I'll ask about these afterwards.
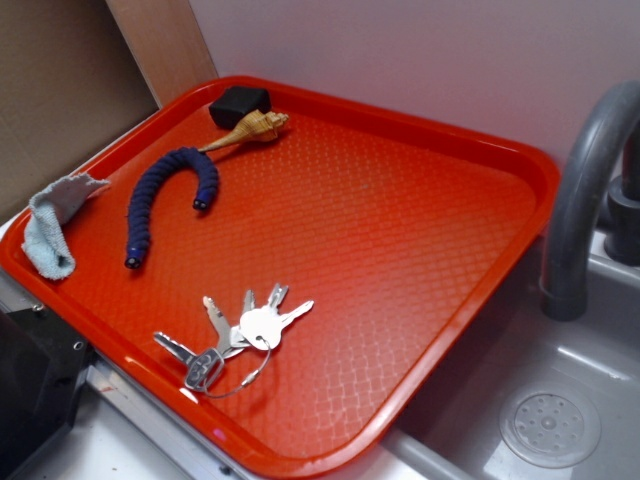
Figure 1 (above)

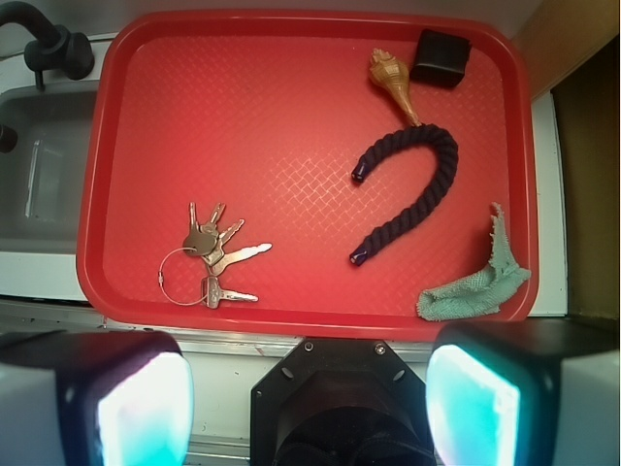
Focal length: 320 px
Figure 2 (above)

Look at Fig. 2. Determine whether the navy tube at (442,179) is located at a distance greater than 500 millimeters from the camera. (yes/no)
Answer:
No
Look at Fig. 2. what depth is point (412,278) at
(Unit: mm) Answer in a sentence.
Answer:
Point (412,278) sits about 281 millimeters away.
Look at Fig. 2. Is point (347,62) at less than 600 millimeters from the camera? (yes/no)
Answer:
Yes
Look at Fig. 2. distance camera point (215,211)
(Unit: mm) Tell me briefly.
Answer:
Somewhere near 288 millimeters.
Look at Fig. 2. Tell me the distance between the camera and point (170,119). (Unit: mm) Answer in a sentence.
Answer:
Point (170,119) sits about 299 millimeters away.
